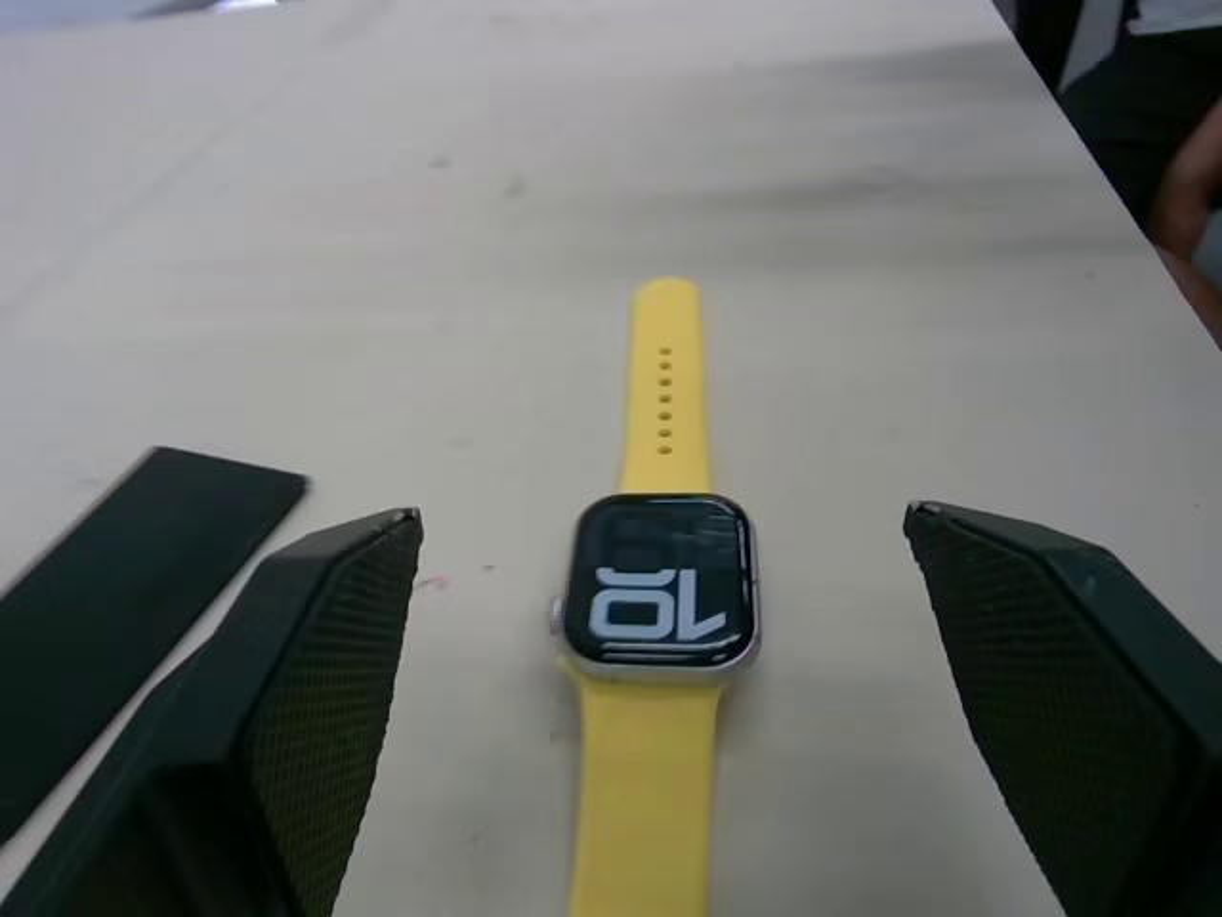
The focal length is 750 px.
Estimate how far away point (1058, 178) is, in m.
0.258
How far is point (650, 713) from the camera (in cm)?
12.6
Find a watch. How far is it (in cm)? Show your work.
Pixel: (655, 621)
Opposite edges: (566, 597), (757, 597)
Size in pixels = 757 − 566 = 191 px
True size ≈ 3.4 cm
Distance from the camera = focal length × true size ÷ size in pixels = 750 × 3.4 ÷ 191 = 13.4 cm
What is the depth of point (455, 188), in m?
0.332
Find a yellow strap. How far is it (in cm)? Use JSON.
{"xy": [669, 440], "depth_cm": 18.6}
